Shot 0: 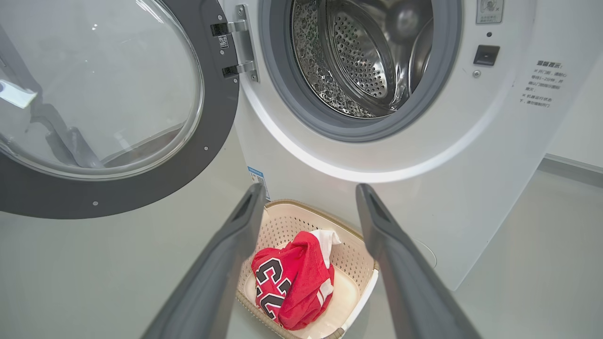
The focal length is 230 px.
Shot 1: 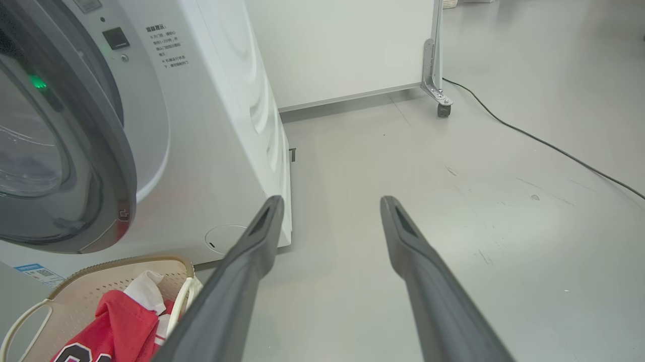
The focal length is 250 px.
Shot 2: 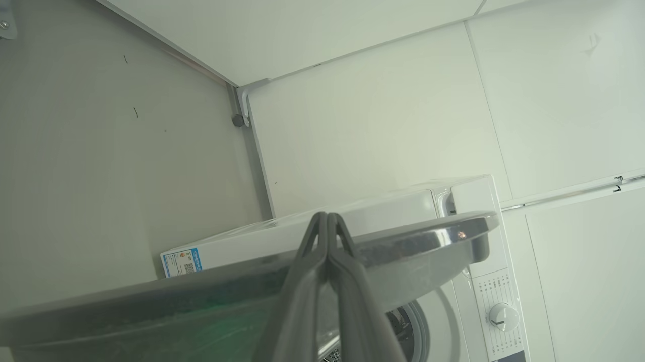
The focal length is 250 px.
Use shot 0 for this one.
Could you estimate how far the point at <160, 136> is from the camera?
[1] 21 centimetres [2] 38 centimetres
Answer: 2
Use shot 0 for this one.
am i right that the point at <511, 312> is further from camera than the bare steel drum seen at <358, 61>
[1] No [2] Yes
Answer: 1
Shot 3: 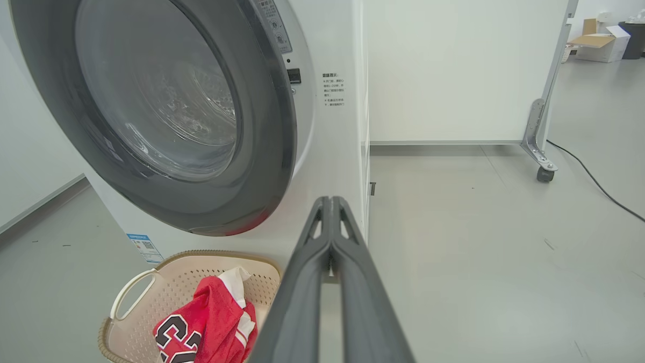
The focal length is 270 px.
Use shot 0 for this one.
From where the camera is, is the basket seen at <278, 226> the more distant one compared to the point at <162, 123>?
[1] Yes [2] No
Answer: 1
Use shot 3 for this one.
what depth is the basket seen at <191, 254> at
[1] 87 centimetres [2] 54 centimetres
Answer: 2
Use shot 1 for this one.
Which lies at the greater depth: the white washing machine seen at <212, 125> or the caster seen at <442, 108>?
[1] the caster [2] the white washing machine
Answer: 1
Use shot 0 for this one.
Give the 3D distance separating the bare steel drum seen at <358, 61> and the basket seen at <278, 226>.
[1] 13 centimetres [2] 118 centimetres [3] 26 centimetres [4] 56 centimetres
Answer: 4
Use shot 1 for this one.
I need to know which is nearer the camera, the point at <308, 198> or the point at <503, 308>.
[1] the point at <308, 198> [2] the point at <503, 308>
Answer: 2
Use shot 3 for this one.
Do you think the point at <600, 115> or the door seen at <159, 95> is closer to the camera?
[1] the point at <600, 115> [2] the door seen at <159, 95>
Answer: 2
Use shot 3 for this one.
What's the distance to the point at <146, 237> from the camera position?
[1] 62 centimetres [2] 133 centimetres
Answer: 1
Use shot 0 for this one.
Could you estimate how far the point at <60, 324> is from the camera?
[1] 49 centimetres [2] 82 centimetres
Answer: 1
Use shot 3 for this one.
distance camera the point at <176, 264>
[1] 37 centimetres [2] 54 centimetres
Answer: 2
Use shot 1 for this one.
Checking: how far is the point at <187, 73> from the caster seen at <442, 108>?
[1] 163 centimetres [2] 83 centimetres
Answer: 2
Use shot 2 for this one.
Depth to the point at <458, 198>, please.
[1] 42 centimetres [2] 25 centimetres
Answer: 1
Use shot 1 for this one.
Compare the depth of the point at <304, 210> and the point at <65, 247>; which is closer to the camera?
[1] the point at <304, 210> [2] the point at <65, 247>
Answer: 2
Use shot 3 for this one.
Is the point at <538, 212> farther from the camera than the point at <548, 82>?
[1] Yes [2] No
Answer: 2
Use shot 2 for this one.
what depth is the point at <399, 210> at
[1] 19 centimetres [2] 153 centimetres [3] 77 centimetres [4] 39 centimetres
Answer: 4
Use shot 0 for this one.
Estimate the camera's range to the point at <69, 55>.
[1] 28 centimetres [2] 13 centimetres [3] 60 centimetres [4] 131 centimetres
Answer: 1
